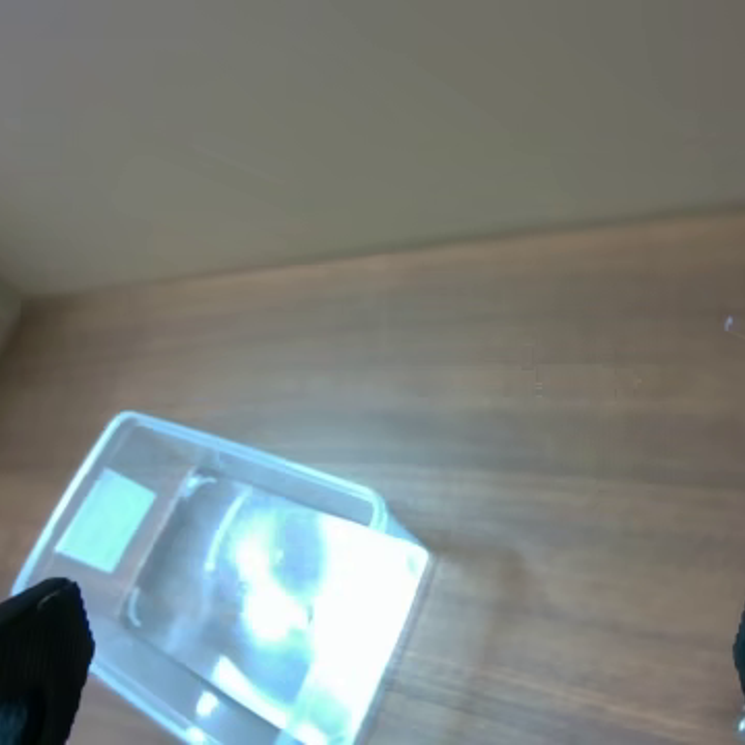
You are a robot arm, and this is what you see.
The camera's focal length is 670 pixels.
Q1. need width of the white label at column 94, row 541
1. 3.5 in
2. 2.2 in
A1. 2

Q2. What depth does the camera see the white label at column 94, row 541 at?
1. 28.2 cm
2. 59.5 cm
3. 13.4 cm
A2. 2

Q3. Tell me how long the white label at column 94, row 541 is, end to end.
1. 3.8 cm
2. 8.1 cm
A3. 2

